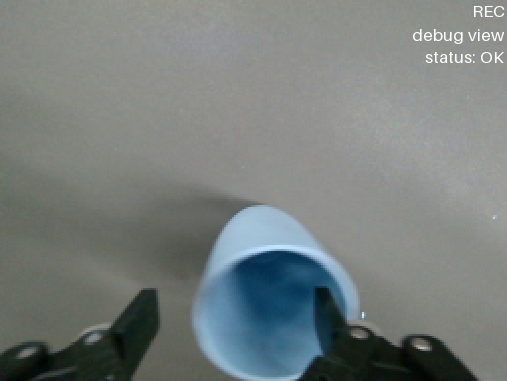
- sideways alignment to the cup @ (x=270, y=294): Right 2.0 cm.
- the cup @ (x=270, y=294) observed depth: 20.7 cm.
